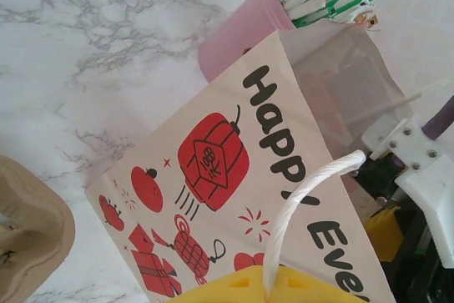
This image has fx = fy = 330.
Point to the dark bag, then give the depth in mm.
This image doesn't seem to have a dark bag in it.
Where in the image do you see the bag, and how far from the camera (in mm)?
(x=209, y=175), 193mm
